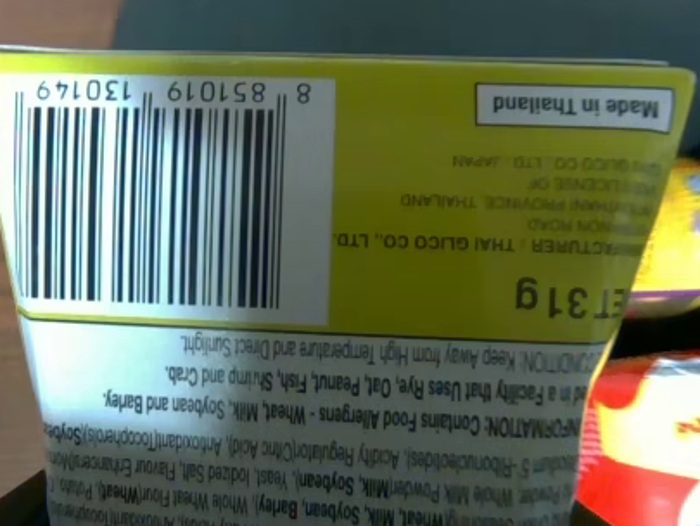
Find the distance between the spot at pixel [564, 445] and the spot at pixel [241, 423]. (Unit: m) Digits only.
0.035
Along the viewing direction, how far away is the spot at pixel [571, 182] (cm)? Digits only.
5.8
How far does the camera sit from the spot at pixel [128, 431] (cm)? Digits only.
6.0
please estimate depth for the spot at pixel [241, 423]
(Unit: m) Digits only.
0.060
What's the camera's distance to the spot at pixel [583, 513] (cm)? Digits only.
7.1
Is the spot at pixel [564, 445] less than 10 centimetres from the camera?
yes
